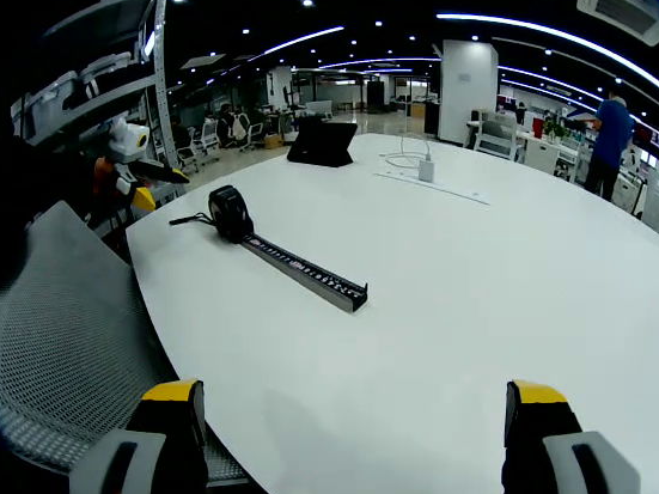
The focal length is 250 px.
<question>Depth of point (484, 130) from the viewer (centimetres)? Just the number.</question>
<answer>240.1</answer>
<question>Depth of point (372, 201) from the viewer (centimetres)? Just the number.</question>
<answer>48.6</answer>
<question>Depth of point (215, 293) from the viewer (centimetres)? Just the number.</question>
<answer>30.1</answer>
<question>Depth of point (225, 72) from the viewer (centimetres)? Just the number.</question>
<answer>502.4</answer>
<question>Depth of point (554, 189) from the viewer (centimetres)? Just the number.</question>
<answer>58.0</answer>
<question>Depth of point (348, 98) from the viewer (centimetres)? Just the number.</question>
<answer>572.5</answer>
